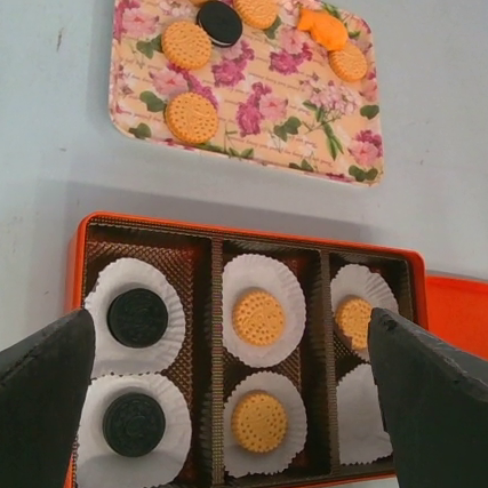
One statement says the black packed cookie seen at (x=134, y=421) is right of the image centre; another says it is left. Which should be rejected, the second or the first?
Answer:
the first
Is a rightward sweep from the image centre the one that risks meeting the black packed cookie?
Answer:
no
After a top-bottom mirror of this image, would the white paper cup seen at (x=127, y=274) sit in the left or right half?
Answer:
left
